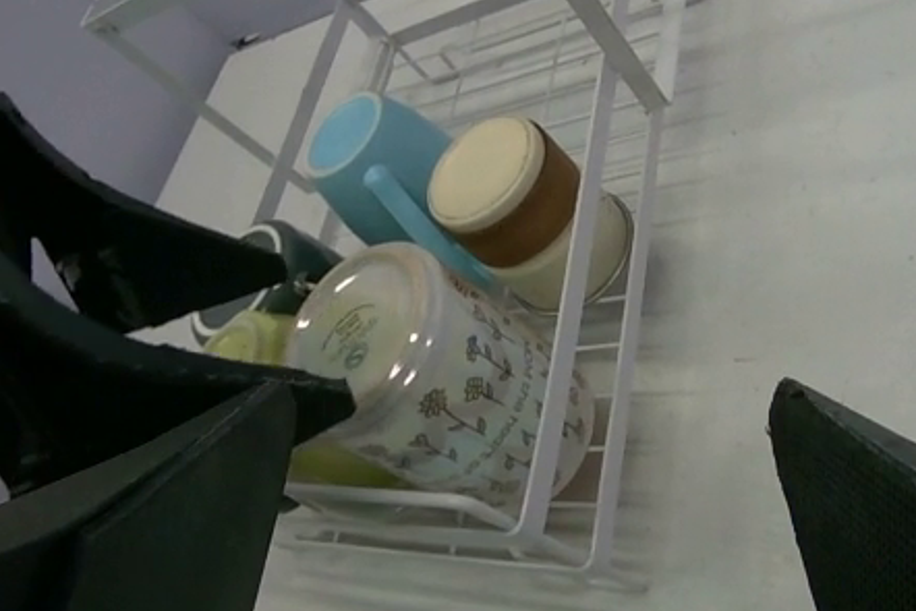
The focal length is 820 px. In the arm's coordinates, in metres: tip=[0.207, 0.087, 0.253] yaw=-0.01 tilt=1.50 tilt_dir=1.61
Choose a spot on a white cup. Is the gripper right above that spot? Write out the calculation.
White cup: at (456, 377)
Where the gripper would land: (883, 608)
Offset right in the image ≈ -0.104 m
Offset up in the image ≈ 0.070 m
Image right, in the arm's axes = (cos(yaw), sin(yaw)) = (cos(-0.01), sin(-0.01)) = (1.000, -0.010)
Image up, in the arm's axes = (-sin(yaw), cos(yaw)) = (0.010, 1.000)
Move = offset right * image right + offset up * image up = -0.104 * (1.000, -0.010) + 0.070 * (0.010, 1.000) = (-0.103, 0.071) m
New position = tip + move = (0.207, 0.087) + (-0.103, 0.071) = (0.104, 0.158) m
Length of the move = sqrt((-0.103)^2 + 0.071^2) = 0.125 m
Lined up (within 0.02 m)? 0.125 >= 0.02, so no
